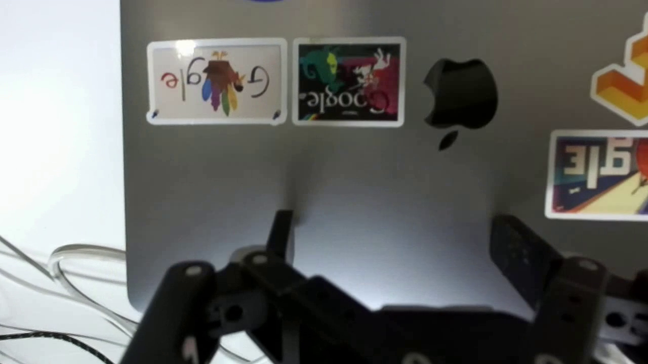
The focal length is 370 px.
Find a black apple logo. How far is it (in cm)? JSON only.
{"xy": [463, 93], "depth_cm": 15.4}
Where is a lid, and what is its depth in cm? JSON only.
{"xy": [374, 172], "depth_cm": 16.3}
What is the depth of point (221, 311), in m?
0.110
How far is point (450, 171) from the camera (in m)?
0.159
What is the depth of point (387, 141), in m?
0.161
